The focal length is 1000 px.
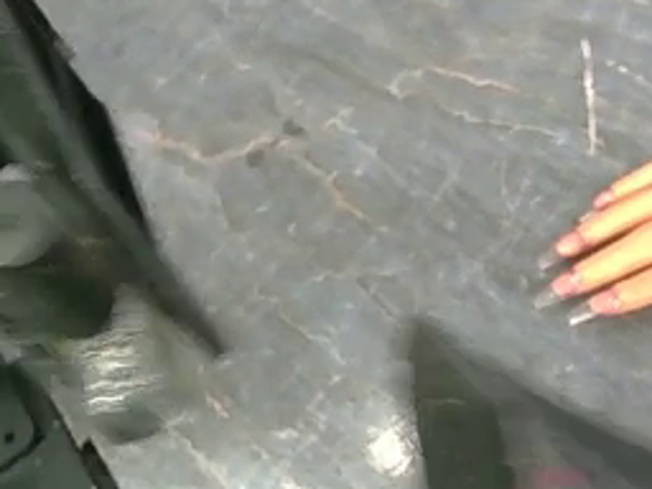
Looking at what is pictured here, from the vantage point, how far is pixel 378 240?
52.0cm

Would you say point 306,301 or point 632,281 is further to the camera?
point 306,301

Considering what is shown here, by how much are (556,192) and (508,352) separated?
0.09 m

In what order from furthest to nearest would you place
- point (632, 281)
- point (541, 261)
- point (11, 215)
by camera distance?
1. point (541, 261)
2. point (632, 281)
3. point (11, 215)

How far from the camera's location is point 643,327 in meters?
0.48

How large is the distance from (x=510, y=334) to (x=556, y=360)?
2.3 cm

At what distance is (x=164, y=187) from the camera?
560 mm

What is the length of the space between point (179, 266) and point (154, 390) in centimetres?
35.6

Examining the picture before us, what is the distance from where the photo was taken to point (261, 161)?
553 millimetres

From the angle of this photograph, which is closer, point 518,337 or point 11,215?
point 11,215

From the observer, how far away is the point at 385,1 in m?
0.58

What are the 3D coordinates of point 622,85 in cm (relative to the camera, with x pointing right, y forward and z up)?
(14.9, 52.6, 8.1)

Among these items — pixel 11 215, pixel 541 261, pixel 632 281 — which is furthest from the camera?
pixel 541 261

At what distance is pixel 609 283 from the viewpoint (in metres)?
0.48

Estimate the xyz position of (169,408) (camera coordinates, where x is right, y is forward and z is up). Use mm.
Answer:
(-30, 191, -32)

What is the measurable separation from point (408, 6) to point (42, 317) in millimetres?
438

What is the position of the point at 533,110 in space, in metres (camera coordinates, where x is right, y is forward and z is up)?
(0.105, 0.530, 0.070)

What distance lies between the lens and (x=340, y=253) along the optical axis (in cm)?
52.1

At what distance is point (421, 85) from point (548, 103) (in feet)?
0.22

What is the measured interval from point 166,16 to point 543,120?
237 millimetres

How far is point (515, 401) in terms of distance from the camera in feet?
0.37

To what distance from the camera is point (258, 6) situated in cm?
59.5
